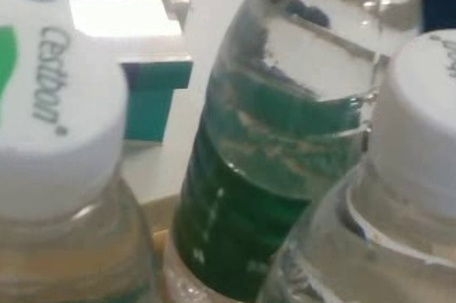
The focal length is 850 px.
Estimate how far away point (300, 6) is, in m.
0.223
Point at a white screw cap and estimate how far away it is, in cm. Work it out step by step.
Pixel: (21, 96)
Edges: (24, 20), (24, 220)
Apparent size = 220 − 20 = 200 px
Real size ≈ 3.3 cm
Depth = focal length × real size ÷ apparent size = 850 × 3.3 ÷ 200 = 14.0 cm
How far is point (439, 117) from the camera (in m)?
0.132
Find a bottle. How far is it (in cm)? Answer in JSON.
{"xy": [19, 281], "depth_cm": 15.0}
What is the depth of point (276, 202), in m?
0.259
